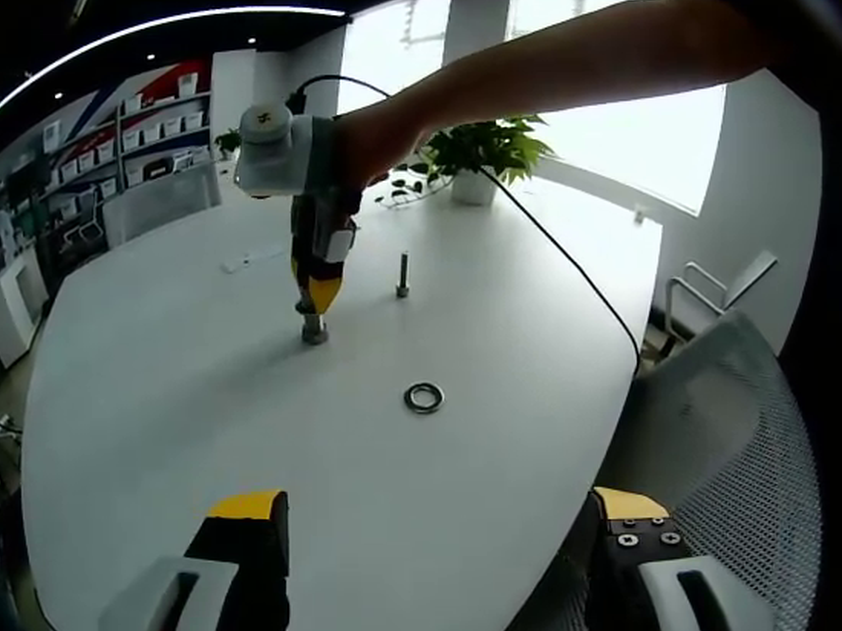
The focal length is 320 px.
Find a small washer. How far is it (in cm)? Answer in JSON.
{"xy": [426, 386], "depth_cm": 29.7}
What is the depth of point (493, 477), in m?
0.230
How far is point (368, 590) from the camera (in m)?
0.158
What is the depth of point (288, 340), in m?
0.331
